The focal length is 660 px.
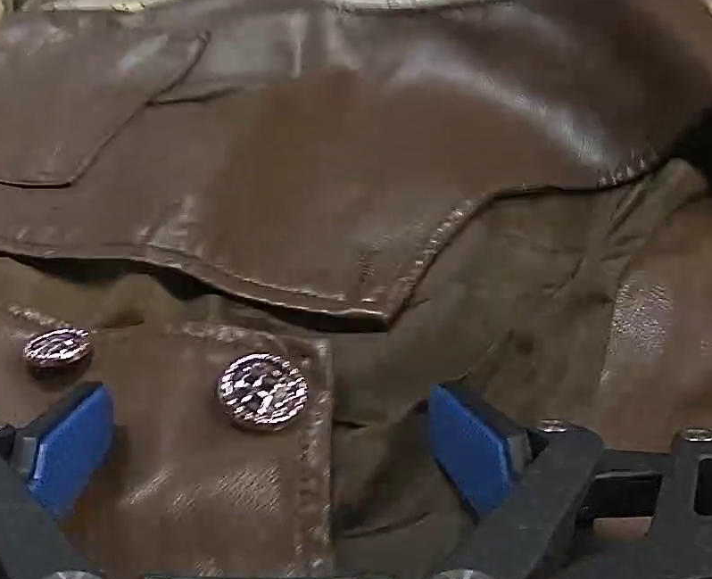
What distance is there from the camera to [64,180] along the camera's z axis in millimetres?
254

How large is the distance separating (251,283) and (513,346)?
0.078 m

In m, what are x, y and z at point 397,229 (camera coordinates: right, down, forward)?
(0.013, -0.018, 0.204)

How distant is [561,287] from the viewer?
180 millimetres

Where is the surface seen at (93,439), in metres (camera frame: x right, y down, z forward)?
(-0.049, 0.029, 0.116)

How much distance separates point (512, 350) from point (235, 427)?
0.236 ft

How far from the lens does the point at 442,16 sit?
0.280 meters

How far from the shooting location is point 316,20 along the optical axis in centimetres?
31.0

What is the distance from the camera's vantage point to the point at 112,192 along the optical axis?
0.791ft

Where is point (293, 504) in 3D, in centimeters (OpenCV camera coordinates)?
(-1.2, 4.6, 13.6)

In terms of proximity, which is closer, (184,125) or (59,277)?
(59,277)

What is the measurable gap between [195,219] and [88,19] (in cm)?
22.9

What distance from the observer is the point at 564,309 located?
0.174m

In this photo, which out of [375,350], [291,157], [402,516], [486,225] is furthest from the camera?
[291,157]

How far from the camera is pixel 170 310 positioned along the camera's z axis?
19.8cm

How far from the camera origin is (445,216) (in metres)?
0.206

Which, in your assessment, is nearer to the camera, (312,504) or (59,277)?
(312,504)

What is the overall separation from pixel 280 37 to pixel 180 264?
0.152m

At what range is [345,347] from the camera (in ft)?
0.565

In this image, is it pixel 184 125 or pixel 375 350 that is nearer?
pixel 375 350

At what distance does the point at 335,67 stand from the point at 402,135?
0.206ft

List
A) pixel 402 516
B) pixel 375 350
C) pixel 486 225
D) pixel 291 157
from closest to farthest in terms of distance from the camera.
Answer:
1. pixel 402 516
2. pixel 375 350
3. pixel 486 225
4. pixel 291 157

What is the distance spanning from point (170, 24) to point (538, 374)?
28.1 centimetres
